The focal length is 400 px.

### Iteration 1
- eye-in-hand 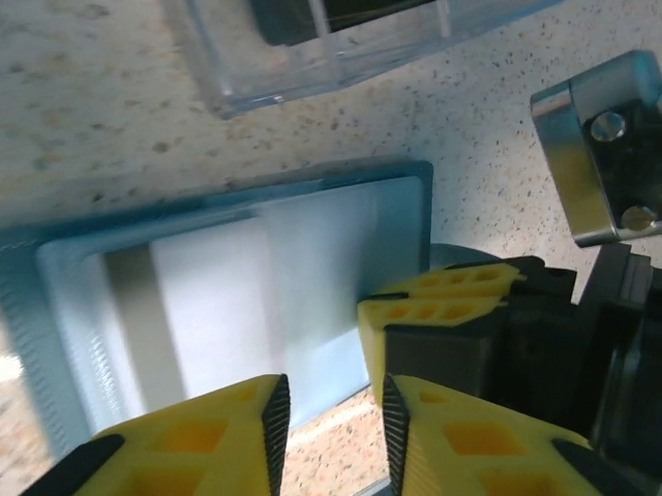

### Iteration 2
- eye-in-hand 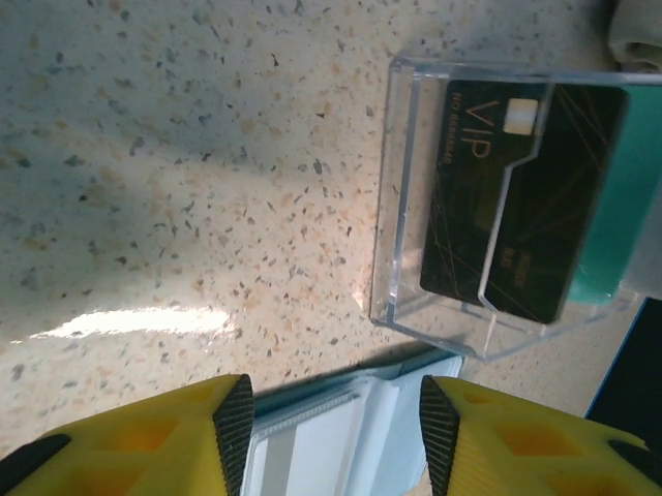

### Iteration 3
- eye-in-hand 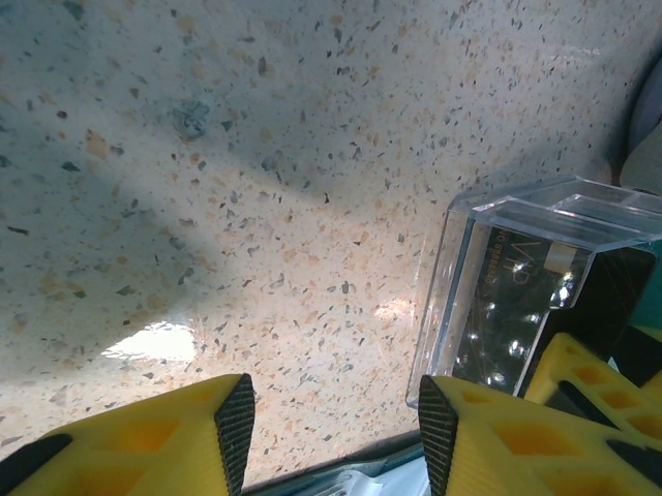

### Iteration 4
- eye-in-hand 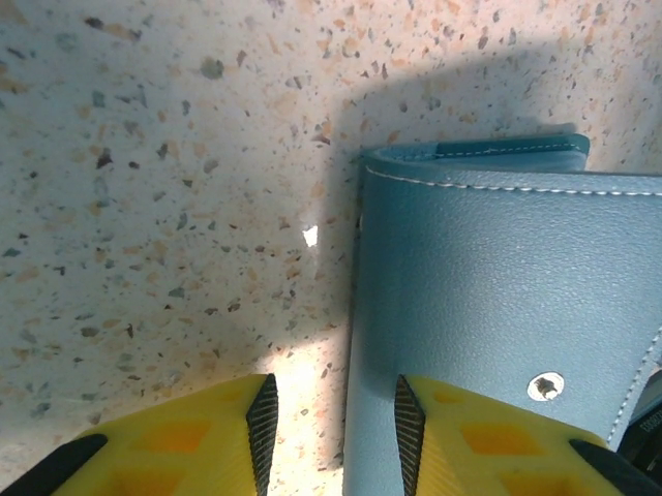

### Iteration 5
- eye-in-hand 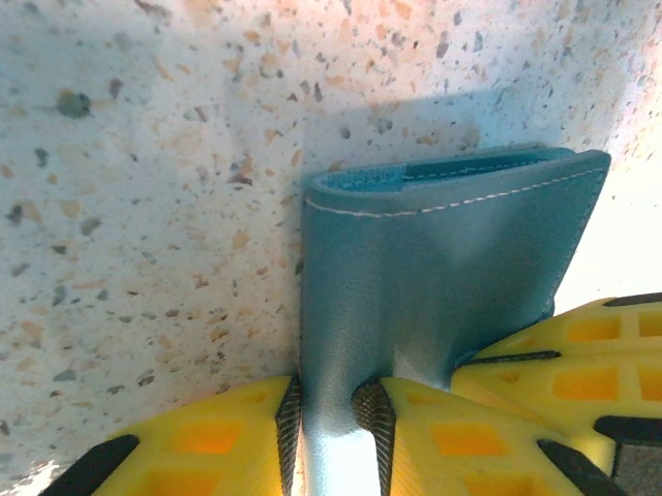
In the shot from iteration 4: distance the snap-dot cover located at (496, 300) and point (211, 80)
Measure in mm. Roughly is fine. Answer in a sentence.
It's about 70 millimetres.
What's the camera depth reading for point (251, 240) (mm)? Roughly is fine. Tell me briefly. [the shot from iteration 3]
105 millimetres or so.
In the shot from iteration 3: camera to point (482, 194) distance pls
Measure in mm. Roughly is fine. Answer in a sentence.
It's 159 millimetres away.
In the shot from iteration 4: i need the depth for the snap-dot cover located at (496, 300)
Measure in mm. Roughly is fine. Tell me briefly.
85 millimetres or so.
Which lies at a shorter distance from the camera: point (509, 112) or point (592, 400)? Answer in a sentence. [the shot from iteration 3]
Pretty sure it's point (592, 400).
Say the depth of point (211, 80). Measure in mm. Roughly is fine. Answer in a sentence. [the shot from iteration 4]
It's about 67 millimetres away.
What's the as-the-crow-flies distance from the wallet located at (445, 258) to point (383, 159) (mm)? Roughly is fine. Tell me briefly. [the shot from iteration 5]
Estimated: 23 millimetres.
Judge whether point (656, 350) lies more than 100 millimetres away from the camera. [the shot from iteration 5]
No
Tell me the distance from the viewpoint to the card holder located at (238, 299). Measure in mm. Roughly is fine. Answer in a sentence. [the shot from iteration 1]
The depth is 137 millimetres.
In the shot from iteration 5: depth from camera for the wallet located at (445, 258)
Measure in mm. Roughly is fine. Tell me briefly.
80 millimetres.
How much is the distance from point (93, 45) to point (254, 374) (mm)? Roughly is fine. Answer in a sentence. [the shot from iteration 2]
My estimate is 111 millimetres.
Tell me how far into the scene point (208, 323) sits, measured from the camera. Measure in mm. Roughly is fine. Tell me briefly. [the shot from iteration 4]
About 85 millimetres.
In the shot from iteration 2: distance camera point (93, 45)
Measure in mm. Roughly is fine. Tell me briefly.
Depth: 84 millimetres.
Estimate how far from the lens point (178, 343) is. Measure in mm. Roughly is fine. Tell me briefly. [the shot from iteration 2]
About 122 millimetres.
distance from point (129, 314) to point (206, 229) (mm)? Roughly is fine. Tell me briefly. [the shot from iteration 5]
About 18 millimetres, straight-line.
